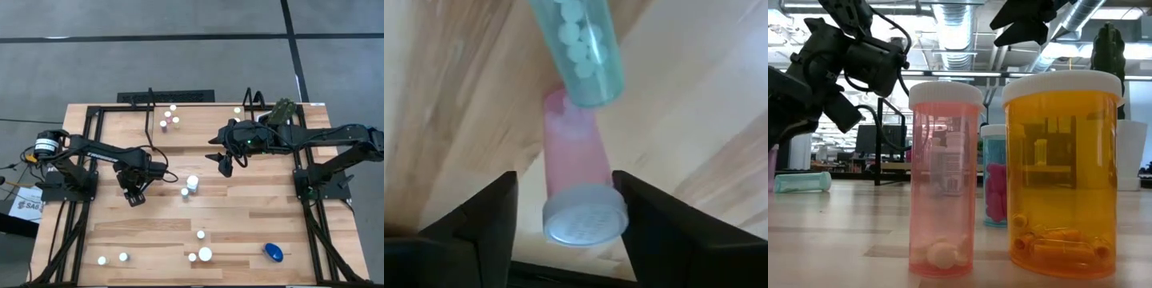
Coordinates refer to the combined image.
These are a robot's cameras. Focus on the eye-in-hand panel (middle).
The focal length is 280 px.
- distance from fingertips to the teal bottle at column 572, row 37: 0.05 meters
